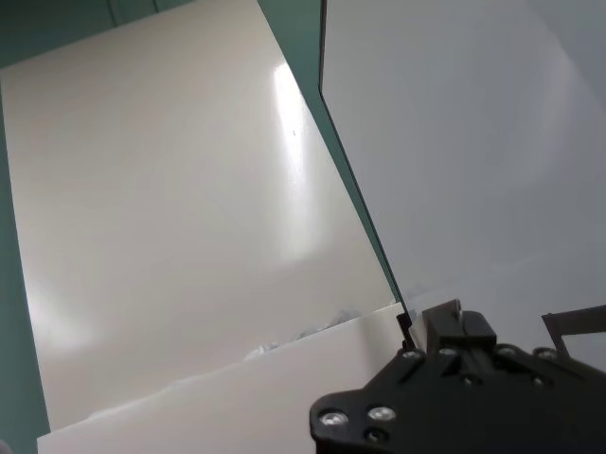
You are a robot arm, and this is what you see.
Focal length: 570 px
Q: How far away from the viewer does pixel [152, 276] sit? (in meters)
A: 1.29 metres
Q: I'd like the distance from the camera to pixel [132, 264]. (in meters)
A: 1.31 metres
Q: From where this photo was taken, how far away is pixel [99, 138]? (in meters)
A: 1.48 metres
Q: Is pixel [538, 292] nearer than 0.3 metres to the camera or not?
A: no
